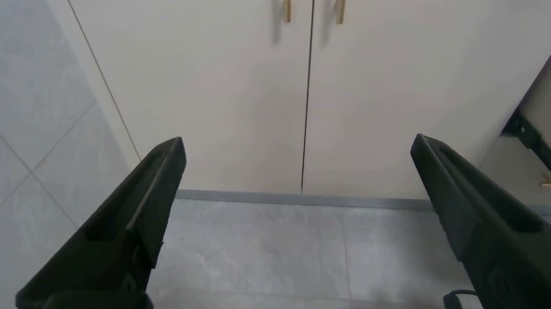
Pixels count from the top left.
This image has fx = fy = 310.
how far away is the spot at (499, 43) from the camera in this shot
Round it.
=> The camera is 52 centimetres from the spot at (499, 43).
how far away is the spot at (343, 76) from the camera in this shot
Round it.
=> The camera is 59 centimetres from the spot at (343, 76).
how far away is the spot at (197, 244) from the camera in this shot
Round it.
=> The camera is 86 centimetres from the spot at (197, 244).
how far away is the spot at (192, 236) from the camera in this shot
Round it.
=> The camera is 88 centimetres from the spot at (192, 236).
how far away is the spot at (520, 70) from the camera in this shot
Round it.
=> The camera is 55 centimetres from the spot at (520, 70).
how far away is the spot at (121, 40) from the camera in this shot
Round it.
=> The camera is 57 centimetres from the spot at (121, 40).
